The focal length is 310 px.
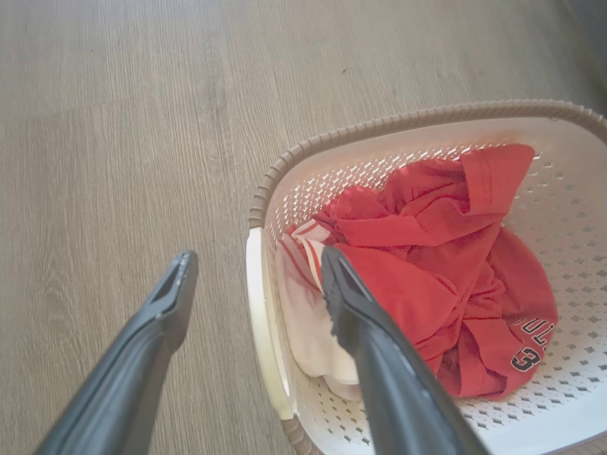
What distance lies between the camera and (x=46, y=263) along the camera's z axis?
33.1 cm

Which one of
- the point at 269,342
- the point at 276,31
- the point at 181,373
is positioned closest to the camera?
the point at 269,342

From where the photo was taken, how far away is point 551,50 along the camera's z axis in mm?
460

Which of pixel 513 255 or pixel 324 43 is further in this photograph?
pixel 324 43

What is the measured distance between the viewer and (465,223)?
28.9cm

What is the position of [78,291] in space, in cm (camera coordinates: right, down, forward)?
(-26.1, 7.5, 33.0)

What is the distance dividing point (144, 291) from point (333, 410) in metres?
0.233

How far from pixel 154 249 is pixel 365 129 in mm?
269

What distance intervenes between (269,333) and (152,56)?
420 mm

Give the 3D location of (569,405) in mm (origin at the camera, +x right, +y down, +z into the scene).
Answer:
(194, 130, 241)

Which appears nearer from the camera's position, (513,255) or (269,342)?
(269,342)

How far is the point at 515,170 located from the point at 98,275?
432 millimetres

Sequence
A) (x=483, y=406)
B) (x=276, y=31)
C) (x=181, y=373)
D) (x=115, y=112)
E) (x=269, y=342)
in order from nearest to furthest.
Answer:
(x=269, y=342)
(x=483, y=406)
(x=181, y=373)
(x=115, y=112)
(x=276, y=31)

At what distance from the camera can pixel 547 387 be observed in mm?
272

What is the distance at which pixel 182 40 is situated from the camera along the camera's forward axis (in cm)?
41.0

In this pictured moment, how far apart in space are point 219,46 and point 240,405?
458mm

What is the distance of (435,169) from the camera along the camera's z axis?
289mm

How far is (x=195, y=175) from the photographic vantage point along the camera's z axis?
372 millimetres

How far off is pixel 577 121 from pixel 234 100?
0.348m

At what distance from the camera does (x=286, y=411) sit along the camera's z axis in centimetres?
18.0

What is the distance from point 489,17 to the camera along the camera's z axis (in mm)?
465

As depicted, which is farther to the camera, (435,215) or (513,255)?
(513,255)

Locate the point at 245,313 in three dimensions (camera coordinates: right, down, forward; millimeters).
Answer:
(-67, 97, 346)
